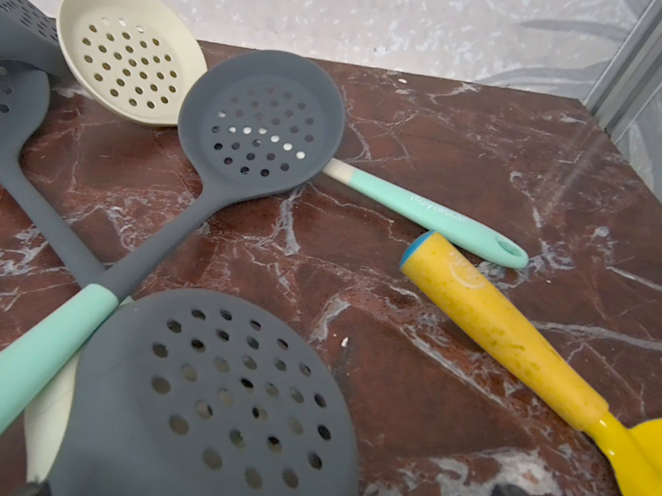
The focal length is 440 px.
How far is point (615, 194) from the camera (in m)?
0.323
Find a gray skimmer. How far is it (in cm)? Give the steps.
Position in the image: (210, 399)
Opposite edges: (65, 435), (356, 450)
Size in the image = √((356 − 65)² + (450 − 435)²) = 291 px
Physical size ≈ 9.3 cm
Distance = focal length × physical size ÷ size in the image = 440 × 9.3 ÷ 291 = 14.1 cm
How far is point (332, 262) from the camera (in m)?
0.244
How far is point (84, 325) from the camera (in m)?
0.147
